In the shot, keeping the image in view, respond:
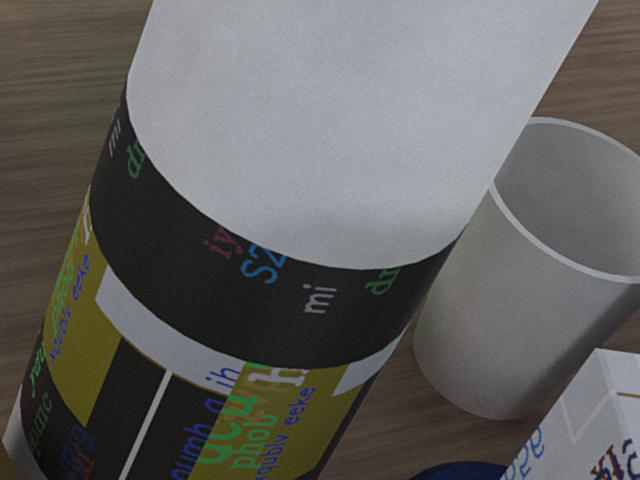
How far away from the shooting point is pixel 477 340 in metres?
0.516

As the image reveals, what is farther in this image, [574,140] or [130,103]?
[574,140]

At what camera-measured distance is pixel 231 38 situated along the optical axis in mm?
307

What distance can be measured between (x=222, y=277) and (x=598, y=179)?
23.2cm

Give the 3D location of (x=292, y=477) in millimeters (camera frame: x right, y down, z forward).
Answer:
(-7, 62, 401)

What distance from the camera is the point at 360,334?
14.11 inches

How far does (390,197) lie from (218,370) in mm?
66

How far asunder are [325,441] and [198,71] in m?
0.121

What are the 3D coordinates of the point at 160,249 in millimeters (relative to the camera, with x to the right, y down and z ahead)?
(-36, 2, 346)

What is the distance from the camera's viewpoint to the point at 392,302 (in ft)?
1.164

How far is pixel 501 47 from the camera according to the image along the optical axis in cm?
29.8

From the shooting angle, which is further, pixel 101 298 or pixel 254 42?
pixel 101 298

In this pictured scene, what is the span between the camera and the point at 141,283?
35.4cm

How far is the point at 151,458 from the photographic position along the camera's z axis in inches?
15.14

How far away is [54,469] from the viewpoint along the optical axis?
16.04 inches

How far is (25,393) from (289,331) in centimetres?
10.4

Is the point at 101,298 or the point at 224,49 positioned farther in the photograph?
the point at 101,298
